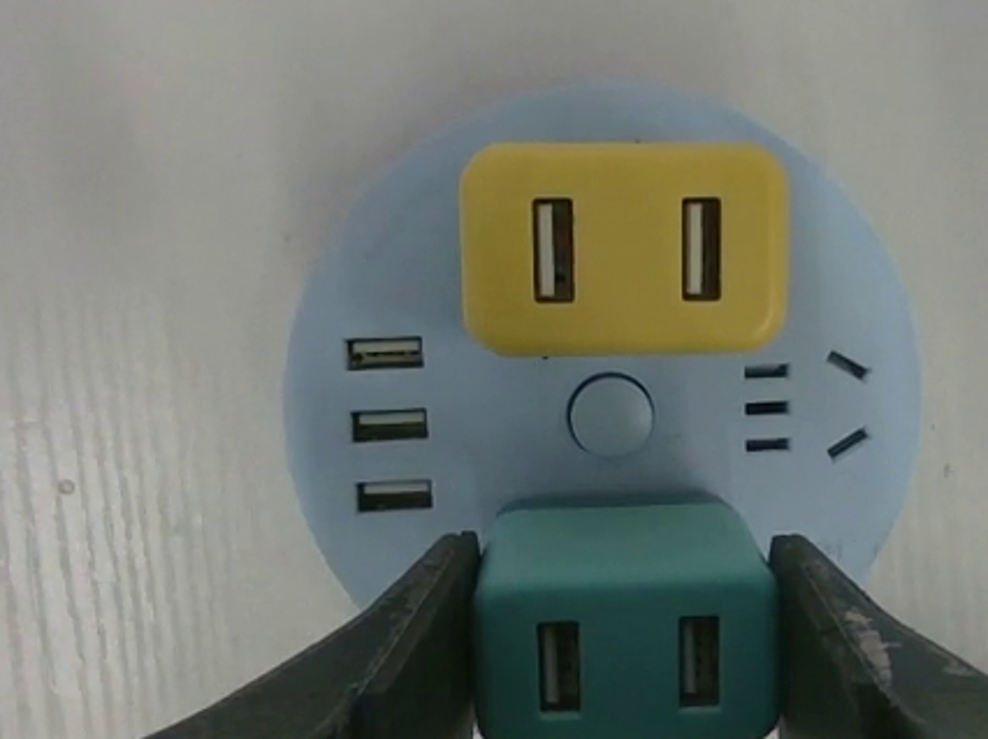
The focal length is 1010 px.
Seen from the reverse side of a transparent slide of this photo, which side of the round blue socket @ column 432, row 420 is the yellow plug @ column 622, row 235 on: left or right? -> Left
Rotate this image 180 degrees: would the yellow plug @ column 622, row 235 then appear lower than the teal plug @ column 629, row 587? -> Yes
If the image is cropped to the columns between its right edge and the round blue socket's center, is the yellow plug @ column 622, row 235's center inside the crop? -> Yes
